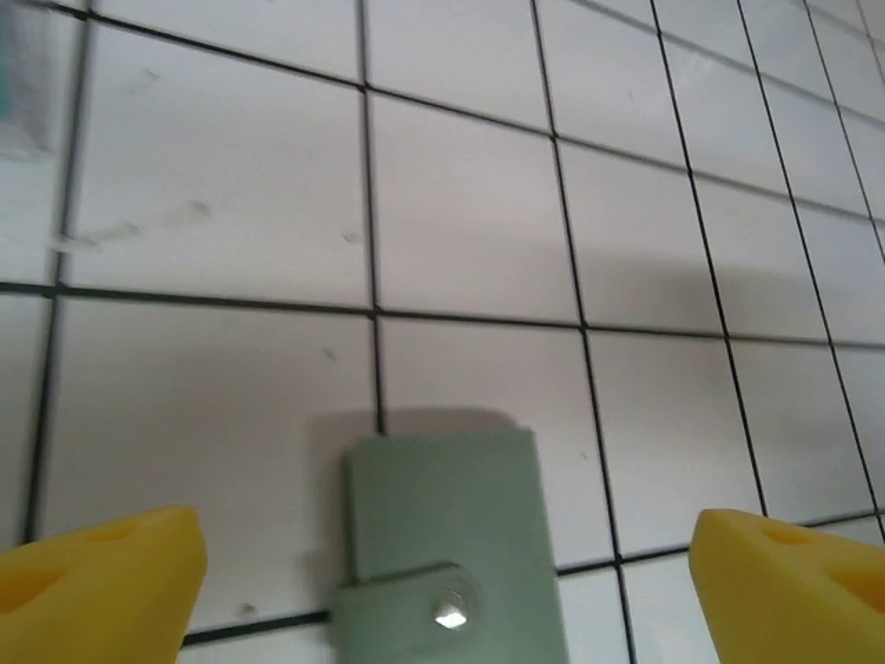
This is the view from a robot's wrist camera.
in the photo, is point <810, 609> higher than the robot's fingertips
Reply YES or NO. NO.
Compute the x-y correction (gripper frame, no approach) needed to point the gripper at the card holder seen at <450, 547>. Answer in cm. To center the card holder seen at <450, 547> on the tool axis, the gripper moves 0.1 cm to the right and 6.3 cm down.
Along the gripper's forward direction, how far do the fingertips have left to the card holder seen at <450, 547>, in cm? Close to 5.5 cm.
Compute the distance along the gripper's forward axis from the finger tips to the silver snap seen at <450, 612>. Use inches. About 1.6 in along the axis.
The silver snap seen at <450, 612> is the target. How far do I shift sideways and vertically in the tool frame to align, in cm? It's 0.1 cm to the right and 7.5 cm down.
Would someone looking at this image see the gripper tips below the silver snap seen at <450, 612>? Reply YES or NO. NO.
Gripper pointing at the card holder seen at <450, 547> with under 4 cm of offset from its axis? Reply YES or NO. NO.
